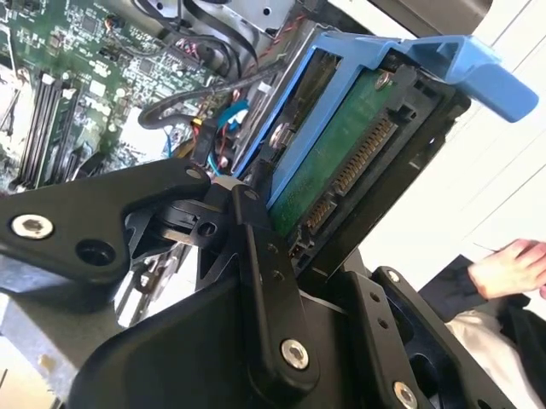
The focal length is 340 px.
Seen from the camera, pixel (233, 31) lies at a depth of 12.8 inches.
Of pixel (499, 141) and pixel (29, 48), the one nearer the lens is pixel (29, 48).
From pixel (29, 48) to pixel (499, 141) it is 20.0 inches.
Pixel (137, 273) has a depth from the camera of 16.6 inches.
